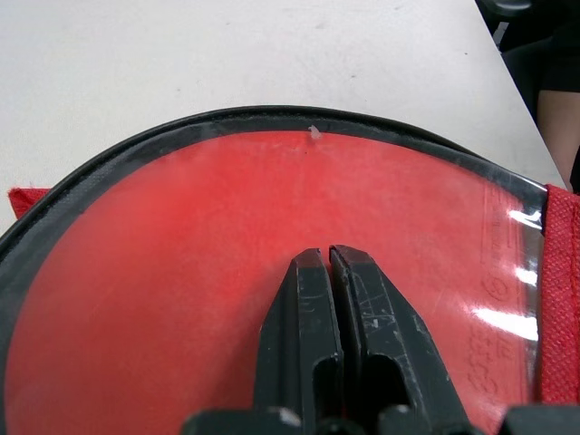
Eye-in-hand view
How far from the camera would you say point (x=354, y=188) is? (Unit: centimeters)
Answer:
~13.2 centimetres
In this picture, how far from the camera is point (x=333, y=228)? (Unit: centimeters)
Answer:
~11.9 centimetres
From where this photo was taken, how far away is the table tennis paddle at (x=182, y=273)? (Unit: centimeters)
Answer:
~10.8 centimetres
I want to know how far point (x=130, y=208) is from the camera. (Unit: centimeters)
Answer:
~11.7 centimetres
Please estimate how far point (x=264, y=187) lies from the table tennis paddle at (x=182, y=273). (Unit: centimeters)
Answer:
~4.1 centimetres
Which one is more distant from the lens: point (x=264, y=187) or point (x=270, y=94)?
Answer:
Point (x=270, y=94)
Is point (x=506, y=149) in excess of 40 centimetres from the lens? Return a boolean.
Answer:
False
